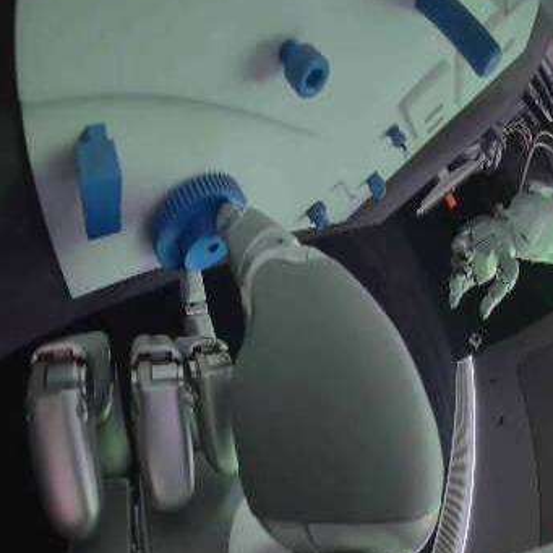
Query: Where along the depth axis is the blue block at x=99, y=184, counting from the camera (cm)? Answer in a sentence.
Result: It's 4.6 centimetres away.
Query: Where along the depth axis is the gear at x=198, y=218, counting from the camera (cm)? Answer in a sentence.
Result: It's 11.7 centimetres away.
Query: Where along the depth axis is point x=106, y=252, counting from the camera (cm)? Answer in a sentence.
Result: It's 9.9 centimetres away.
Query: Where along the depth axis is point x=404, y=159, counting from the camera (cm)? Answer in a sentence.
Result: It's 28.0 centimetres away.
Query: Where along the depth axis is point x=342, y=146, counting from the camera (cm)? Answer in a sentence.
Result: It's 16.6 centimetres away.
